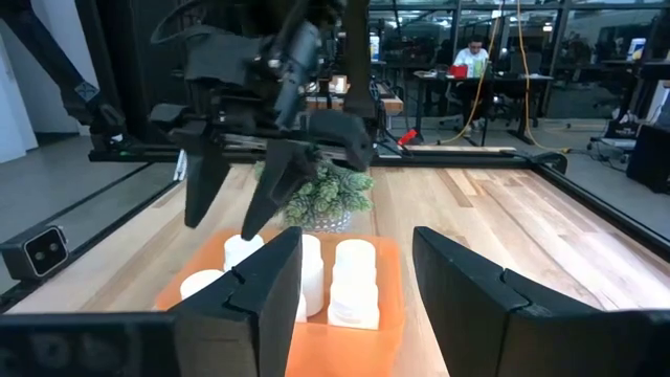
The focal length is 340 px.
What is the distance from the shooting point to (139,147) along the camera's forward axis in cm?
83.2

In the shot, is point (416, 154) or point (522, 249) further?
point (416, 154)

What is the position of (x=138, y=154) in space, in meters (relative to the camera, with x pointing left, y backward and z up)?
(0.458, -0.801, 0.080)

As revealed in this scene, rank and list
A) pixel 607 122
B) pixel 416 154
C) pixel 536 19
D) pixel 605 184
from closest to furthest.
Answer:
pixel 416 154 → pixel 605 184 → pixel 536 19 → pixel 607 122

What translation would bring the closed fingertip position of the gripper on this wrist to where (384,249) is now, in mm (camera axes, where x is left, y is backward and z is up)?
(-39, -218, -40)

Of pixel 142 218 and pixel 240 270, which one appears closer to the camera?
pixel 240 270

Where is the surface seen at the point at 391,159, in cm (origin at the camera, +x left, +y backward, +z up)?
(-12.9, -75.4, 6.3)

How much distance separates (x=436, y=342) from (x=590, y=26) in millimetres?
4591

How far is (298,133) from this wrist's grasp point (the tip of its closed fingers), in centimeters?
16.4

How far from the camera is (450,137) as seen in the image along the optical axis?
347.8 cm

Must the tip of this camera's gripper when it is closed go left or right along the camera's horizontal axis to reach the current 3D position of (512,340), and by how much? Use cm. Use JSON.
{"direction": "right", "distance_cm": 2.1}

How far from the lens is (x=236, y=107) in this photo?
0.882ft

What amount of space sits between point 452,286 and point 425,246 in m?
0.017

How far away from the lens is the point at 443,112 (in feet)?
12.432

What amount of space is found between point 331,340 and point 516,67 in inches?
164.90

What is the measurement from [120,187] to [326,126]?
132.54 inches

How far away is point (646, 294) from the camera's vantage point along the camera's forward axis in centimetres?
35.7

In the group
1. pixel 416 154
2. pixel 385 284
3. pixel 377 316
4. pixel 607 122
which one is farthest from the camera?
pixel 607 122

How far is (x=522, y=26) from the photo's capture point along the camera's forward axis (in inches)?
141.19

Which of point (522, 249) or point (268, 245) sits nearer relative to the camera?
point (268, 245)

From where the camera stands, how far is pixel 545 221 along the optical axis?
51.3 centimetres

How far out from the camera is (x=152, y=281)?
38.1 cm

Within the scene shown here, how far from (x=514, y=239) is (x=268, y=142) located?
0.378 metres

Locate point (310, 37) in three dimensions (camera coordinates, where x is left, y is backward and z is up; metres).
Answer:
(0.018, -0.272, 0.121)

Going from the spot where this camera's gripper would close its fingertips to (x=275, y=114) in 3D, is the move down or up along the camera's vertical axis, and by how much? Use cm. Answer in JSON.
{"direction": "up", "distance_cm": 7.5}

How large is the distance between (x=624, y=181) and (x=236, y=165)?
3616 millimetres

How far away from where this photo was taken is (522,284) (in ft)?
0.225
